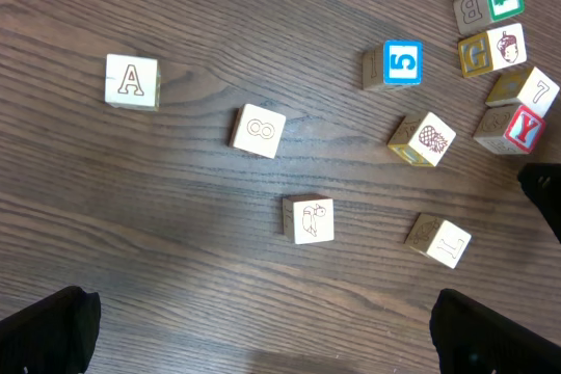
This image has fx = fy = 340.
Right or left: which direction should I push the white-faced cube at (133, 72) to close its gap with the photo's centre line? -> right
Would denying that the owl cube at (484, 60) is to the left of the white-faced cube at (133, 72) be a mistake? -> no
